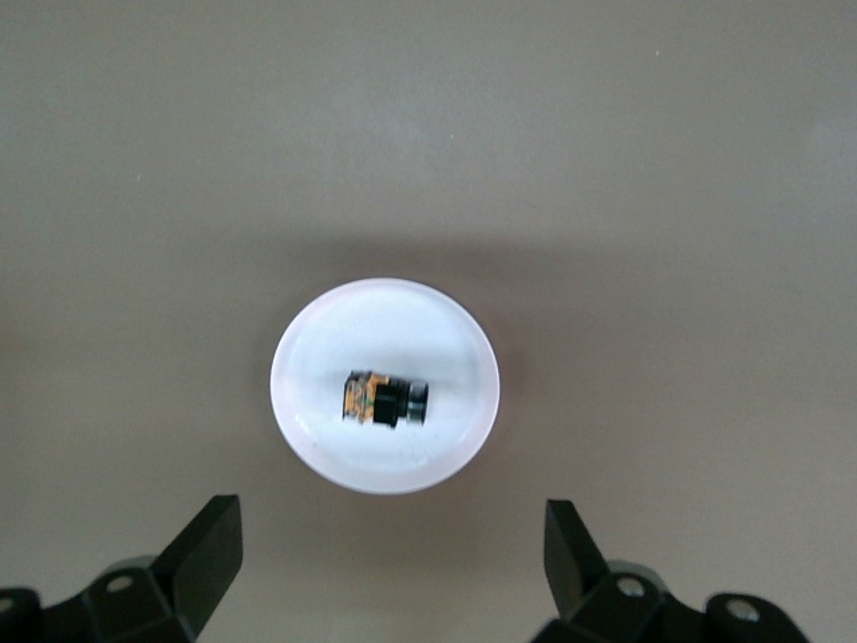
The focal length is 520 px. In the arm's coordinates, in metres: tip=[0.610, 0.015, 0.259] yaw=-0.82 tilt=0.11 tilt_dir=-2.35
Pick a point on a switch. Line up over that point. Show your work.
Switch: pixel (384, 399)
Where the gripper would land: (413, 325)
Offset right in the image ≈ -0.023 m
Offset up in the image ≈ -0.054 m
Image right, in the arm's axes = (cos(yaw), sin(yaw)) = (cos(-0.82), sin(-0.82)) = (0.682, -0.731)
Image up, in the arm's axes = (-sin(yaw), cos(yaw)) = (0.731, 0.682)
Move = offset right · image right + offset up · image up = -0.023 · (0.682, -0.731) + (-0.054) · (0.731, 0.682) = (-0.055, -0.020) m
Target = tip + move = (0.610, 0.015) + (-0.055, -0.020) = (0.555, -0.005) m
Distance to move = √((-0.055)² + (-0.020)²) = 0.059 m
Lined up to begin with (within 0.02 m)? 0.059 ≥ 0.02, so no
